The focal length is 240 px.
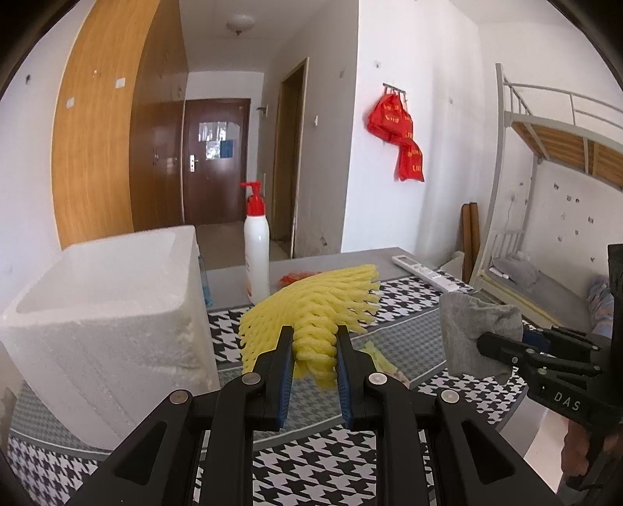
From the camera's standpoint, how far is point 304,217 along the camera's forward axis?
2022mm

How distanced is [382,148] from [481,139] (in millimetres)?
1389

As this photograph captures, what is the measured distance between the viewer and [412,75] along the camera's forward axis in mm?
1173

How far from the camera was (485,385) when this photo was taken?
23.5cm

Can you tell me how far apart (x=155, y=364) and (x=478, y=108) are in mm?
2767

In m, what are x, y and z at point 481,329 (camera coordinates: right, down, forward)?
(0.133, 0.047, 0.151)

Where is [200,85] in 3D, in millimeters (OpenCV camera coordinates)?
(-1703, -2799, 2501)

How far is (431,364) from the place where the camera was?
28.1cm

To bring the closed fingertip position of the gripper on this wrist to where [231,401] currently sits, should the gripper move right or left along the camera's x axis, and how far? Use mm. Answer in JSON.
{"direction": "left", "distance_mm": 26}

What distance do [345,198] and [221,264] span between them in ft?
4.739

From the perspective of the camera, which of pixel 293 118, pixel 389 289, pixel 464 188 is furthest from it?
pixel 293 118

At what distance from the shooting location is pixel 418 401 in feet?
0.224

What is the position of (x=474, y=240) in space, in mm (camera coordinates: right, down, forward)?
(1626, -309, 2012)

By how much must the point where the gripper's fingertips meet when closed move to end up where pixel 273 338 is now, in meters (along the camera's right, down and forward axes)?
(-0.023, 0.004, 0.002)

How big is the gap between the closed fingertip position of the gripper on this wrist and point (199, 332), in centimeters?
8.2

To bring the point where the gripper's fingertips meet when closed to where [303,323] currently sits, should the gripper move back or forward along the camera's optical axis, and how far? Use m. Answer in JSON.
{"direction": "back", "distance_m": 0.023}

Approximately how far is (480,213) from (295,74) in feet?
7.873

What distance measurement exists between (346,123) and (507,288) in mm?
1407

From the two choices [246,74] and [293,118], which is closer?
[293,118]

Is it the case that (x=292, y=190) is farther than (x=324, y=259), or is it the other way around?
(x=292, y=190)

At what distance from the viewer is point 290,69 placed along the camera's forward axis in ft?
6.266

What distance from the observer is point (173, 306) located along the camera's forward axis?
0.106m

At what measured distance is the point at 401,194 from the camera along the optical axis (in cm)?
155.4

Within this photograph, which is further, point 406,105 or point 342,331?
point 406,105

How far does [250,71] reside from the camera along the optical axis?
267.1 centimetres

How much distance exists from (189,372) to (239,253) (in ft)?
8.251

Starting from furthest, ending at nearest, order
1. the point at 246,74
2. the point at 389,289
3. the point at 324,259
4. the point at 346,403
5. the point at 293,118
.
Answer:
1. the point at 246,74
2. the point at 293,118
3. the point at 324,259
4. the point at 389,289
5. the point at 346,403
